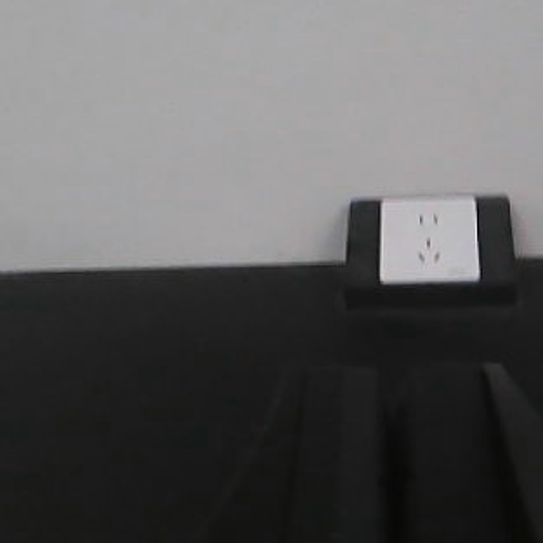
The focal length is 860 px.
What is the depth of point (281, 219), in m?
0.812
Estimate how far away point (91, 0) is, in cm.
73.5
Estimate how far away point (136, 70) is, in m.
0.758
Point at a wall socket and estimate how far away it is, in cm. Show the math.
Location: (429, 235)
Opposite edges: (380, 240), (477, 240)
Apparent size = 477 - 380 = 97 px
True size ≈ 8.5 cm
Depth = focal length × true size / apparent size = 860 × 8.5 / 97 = 75.4 cm
